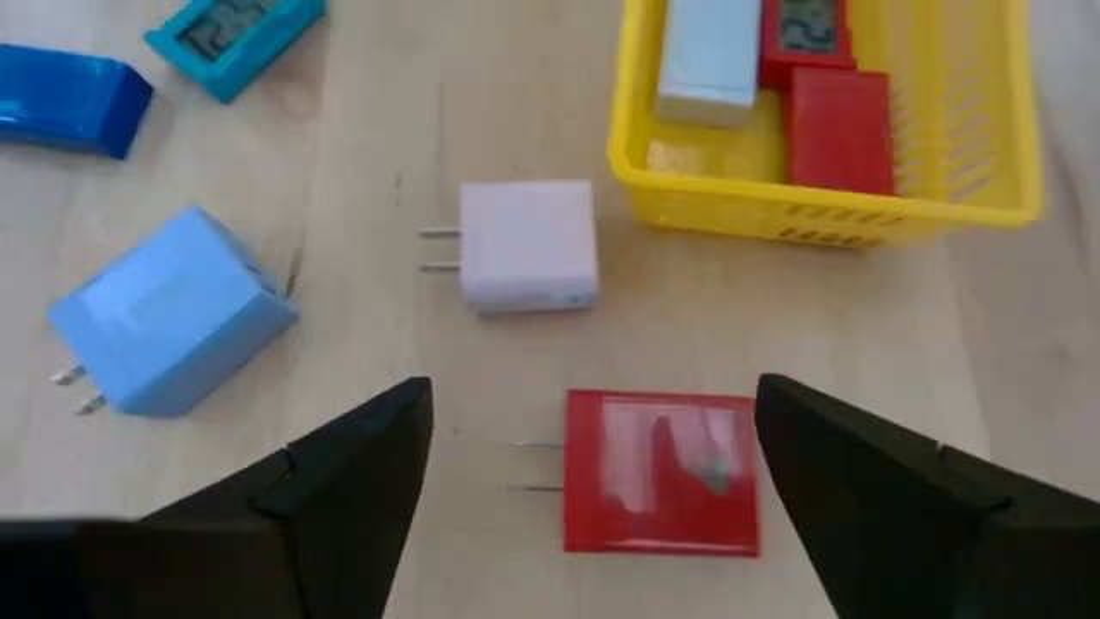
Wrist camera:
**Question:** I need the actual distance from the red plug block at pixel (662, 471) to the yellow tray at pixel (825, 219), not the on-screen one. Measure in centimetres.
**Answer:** 9.0 centimeters

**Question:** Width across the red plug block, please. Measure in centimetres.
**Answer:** 5.3 centimeters

